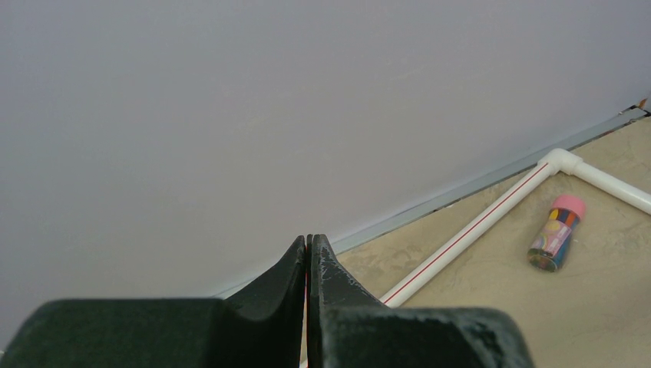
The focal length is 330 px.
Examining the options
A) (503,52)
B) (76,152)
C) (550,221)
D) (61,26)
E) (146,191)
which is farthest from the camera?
(550,221)

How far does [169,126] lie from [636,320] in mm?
606

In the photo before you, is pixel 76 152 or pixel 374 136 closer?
pixel 76 152

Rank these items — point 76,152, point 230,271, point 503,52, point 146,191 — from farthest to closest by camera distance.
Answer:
point 230,271, point 503,52, point 146,191, point 76,152

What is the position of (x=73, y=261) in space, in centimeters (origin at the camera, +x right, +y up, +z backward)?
(-33.5, -9.6, -42.5)

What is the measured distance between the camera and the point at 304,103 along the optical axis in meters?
0.389

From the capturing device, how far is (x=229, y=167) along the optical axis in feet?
1.353

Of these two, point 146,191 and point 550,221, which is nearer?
point 146,191

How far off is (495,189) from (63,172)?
617mm

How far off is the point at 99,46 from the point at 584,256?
0.637m

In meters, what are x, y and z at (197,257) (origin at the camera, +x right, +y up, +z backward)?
(-0.203, -0.108, -0.502)

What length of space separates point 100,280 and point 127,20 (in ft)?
1.213

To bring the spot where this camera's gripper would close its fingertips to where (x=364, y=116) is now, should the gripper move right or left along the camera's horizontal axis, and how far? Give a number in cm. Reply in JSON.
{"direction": "right", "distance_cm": 5.2}

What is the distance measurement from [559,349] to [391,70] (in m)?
0.406

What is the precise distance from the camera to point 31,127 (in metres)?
0.303

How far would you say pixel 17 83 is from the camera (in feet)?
0.902

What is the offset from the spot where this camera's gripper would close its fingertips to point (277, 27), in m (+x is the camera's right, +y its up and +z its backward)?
(-0.044, 0.181, -0.172)

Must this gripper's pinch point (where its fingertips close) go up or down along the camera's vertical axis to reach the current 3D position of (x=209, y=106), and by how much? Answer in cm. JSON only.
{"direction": "up", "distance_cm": 11.1}

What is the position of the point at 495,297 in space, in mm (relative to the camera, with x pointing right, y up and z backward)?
(234, -156, -464)

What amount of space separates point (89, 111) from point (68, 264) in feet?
0.778

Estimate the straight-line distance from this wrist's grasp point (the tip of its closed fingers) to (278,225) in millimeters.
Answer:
375

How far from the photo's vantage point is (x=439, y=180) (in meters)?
0.581

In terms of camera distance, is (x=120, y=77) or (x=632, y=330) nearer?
(x=120, y=77)

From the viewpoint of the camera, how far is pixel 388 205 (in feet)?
1.898

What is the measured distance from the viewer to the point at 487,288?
47.4 centimetres

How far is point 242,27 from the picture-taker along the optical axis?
0.310m

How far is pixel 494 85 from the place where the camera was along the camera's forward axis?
1.566ft
